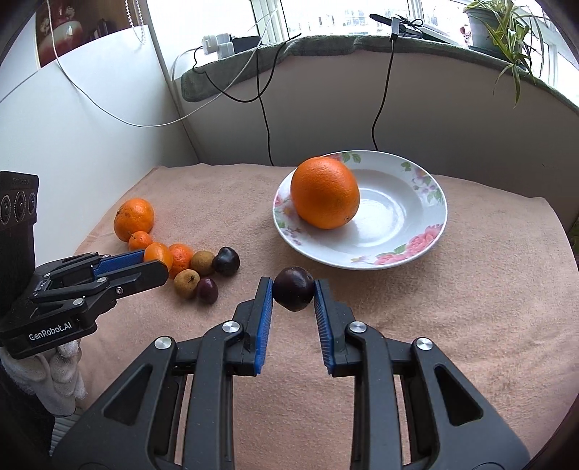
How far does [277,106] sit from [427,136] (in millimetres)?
299

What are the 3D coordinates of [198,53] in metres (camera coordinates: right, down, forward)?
(-0.257, -0.486, 0.435)

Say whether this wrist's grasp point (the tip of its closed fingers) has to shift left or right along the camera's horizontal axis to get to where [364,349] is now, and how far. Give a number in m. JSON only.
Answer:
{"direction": "right", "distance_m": 0.024}

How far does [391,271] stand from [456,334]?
8.4 centimetres

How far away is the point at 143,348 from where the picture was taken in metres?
0.161

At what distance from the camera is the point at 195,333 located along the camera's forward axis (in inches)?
6.72

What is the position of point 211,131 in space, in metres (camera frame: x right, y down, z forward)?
(-0.204, -0.249, 0.509)

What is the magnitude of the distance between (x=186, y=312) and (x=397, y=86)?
444 millimetres

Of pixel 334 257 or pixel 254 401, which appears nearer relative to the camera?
pixel 254 401

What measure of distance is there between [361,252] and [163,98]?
0.586m

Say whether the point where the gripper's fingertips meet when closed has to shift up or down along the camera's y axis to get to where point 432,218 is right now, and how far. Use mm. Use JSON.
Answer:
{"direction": "up", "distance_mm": 46}

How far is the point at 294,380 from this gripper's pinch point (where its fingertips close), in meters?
0.072

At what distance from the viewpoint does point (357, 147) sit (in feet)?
1.324

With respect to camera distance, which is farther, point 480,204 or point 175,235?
point 175,235

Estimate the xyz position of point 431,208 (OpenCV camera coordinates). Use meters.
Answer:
(0.139, -0.019, 0.187)

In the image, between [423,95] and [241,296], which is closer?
[241,296]

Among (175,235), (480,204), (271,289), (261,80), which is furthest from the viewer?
(261,80)

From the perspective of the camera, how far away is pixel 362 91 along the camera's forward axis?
0.324 metres

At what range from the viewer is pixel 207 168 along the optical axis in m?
0.383

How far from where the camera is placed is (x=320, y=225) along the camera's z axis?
20.4 cm

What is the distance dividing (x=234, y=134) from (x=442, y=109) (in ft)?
1.486

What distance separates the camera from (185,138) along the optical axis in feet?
1.782

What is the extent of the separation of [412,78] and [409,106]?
0.052 meters

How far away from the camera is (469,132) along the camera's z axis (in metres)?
0.286

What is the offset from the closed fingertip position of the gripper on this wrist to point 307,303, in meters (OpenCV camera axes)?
(0.008, 0.004, -0.015)

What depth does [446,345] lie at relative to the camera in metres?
0.122

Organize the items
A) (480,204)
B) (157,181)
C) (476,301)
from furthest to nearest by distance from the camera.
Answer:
(157,181) → (480,204) → (476,301)
